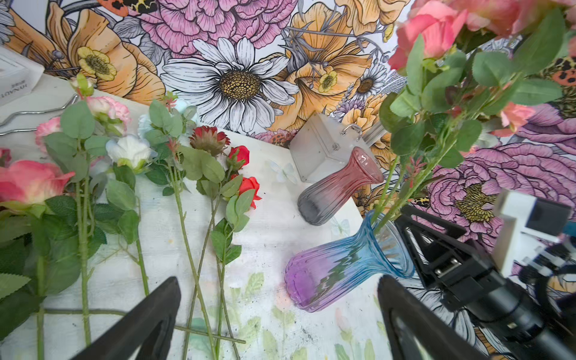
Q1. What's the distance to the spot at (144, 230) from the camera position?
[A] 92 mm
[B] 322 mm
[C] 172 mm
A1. B

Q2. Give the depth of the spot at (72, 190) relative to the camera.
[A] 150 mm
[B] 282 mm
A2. B

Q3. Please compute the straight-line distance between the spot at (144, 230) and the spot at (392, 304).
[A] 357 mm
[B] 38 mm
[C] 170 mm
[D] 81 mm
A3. A

